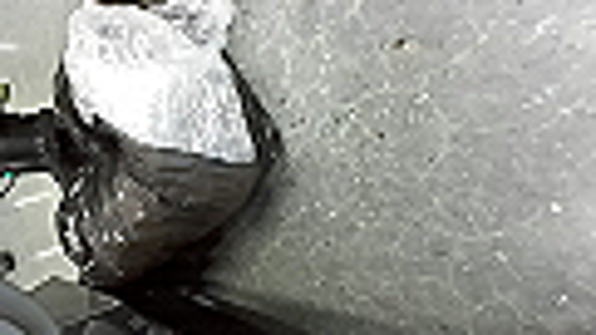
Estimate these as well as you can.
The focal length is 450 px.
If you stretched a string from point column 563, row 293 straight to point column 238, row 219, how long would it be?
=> 0.339 m
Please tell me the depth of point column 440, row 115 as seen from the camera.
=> 0.359 m
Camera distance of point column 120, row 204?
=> 0.452 m
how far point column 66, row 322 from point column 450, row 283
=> 0.372 m
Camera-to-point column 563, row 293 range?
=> 0.328 m
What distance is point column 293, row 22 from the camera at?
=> 0.429 m
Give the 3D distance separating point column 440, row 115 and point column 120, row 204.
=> 0.320 m
